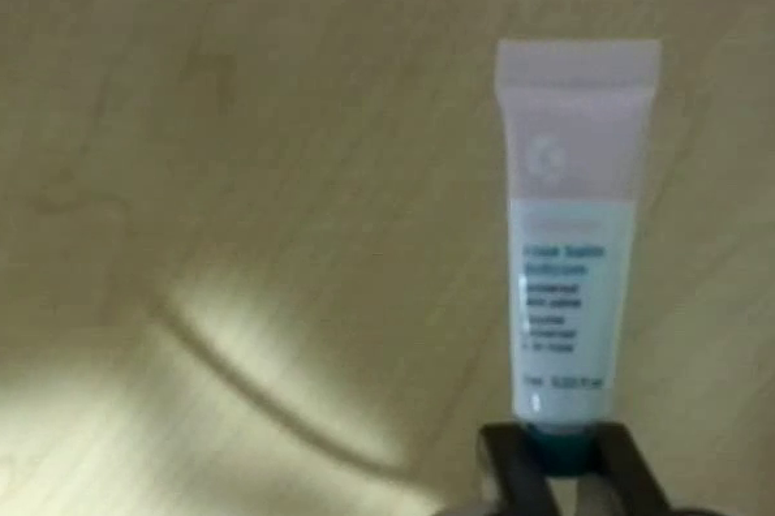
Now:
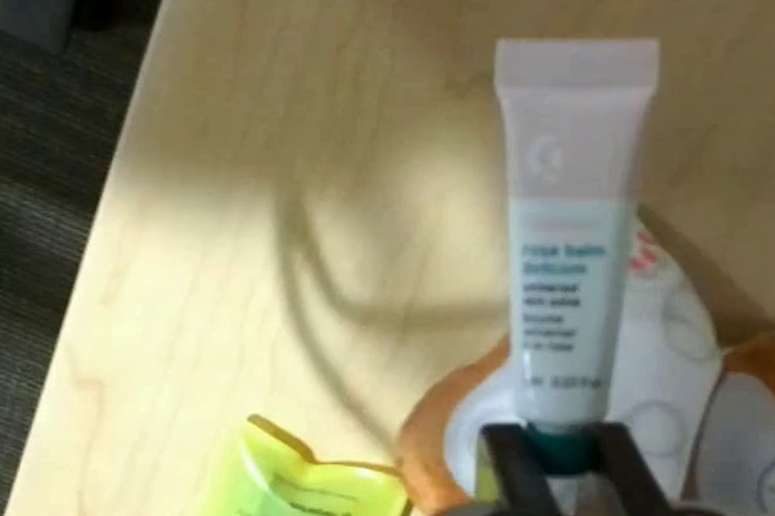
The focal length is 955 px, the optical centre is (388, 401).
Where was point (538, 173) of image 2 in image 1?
moved
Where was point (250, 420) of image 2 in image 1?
out of view
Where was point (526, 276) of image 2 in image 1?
moved
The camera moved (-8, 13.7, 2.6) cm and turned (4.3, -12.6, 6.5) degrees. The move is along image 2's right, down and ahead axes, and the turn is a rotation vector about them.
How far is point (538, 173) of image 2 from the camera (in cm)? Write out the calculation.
Match in image 1: it moved, so can't triangulate
Depth ≈ 13.7 cm
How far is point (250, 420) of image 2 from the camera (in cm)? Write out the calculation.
Match in image 1: out of view, so can't triangulate
Depth ≈ 30.4 cm
